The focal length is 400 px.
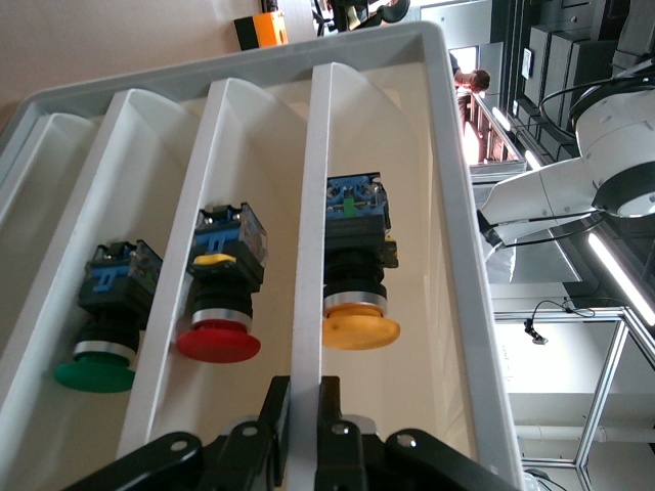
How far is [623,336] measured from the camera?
1.730 meters

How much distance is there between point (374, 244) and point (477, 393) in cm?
7.2

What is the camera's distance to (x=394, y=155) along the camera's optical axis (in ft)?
0.852

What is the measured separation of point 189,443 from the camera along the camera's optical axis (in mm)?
110

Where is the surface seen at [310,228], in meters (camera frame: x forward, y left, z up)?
(0.177, 0.009, 0.009)

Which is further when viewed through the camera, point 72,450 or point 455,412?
point 72,450

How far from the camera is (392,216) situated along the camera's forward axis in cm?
28.5

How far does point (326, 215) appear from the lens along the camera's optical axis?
0.601 ft

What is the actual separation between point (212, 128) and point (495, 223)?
602mm

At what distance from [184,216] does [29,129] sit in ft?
0.537

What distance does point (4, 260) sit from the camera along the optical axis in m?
0.227

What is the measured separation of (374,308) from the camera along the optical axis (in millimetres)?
168

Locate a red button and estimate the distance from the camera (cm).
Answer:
(217, 343), 17.9 cm

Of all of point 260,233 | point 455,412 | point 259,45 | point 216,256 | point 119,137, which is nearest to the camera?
point 455,412

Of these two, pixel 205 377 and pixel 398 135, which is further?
pixel 398 135

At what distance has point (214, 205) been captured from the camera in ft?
0.718

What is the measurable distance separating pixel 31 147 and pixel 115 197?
7.8 cm

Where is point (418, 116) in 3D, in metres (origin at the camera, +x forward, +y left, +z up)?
(0.252, -0.056, 0.085)
